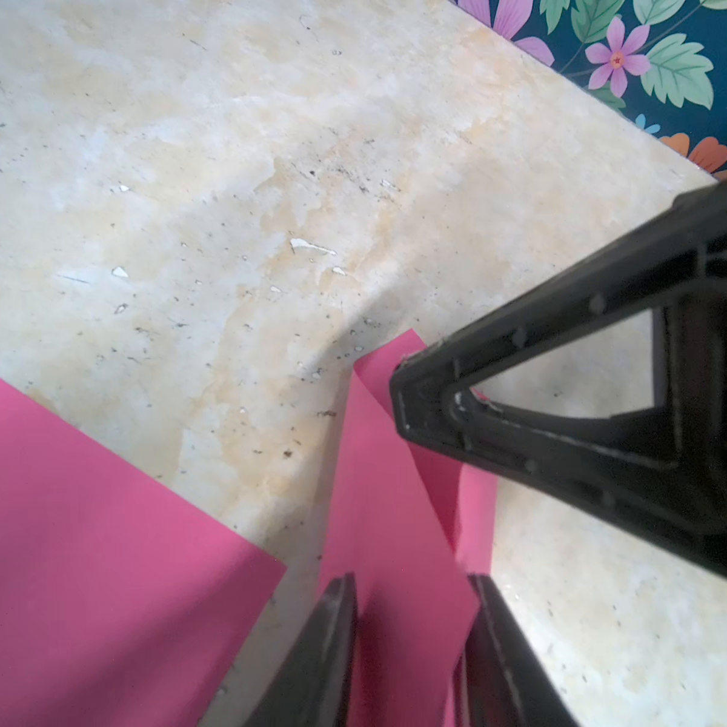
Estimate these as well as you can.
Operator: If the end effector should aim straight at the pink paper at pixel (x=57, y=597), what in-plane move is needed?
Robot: The offset is 3.8 inches left and 0.5 inches down.
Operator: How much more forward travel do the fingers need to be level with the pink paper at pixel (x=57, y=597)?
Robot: The pink paper at pixel (x=57, y=597) is 0.3 inches ahead.
